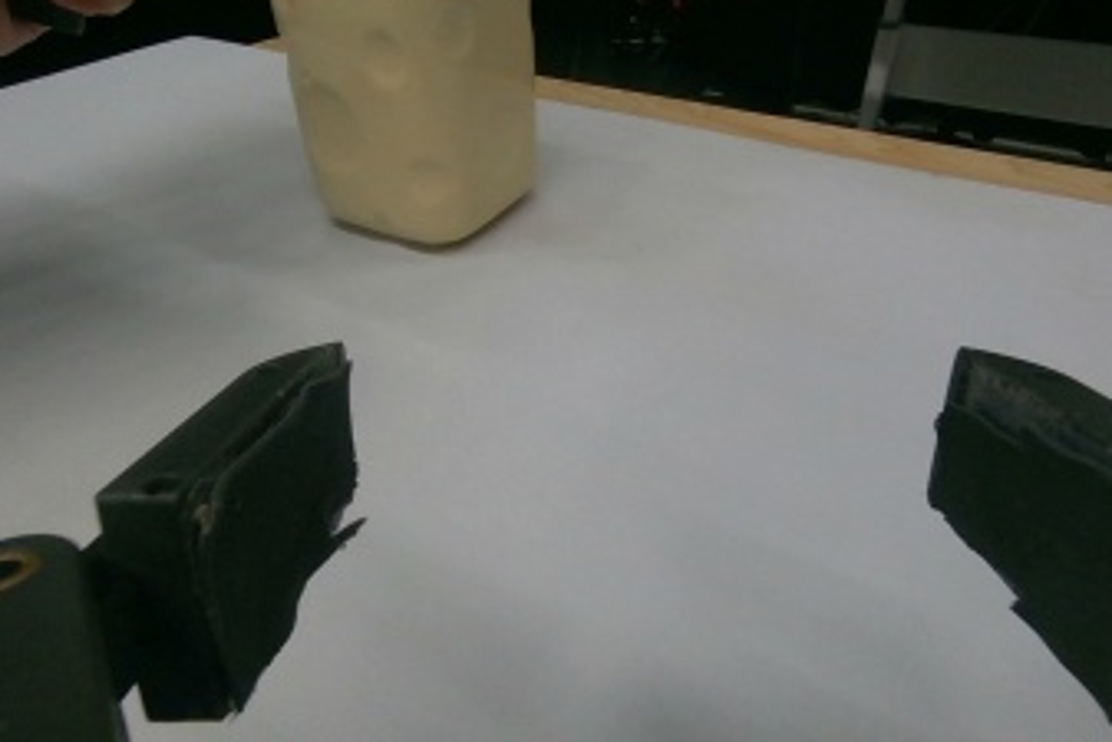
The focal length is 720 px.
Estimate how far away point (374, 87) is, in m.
0.26
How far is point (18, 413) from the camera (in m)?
0.23
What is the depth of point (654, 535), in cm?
18.9
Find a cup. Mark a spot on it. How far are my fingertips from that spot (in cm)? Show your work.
Where the fingertips would meet: at (626, 387), depth ≈ 11.2 cm
Cup: at (407, 41), depth ≈ 25.2 cm
Ahead = object depth - fingertip depth = 25.2 - 11.2 = 14.0 cm
Right of the fingertips ≈ -6.6 cm
Down from the fingertips ≈ -11.4 cm
Distance = √(ahead² + right² + down²) = √(14.0² + (-6.6)² + (-11.4)²) = 19.2 cm
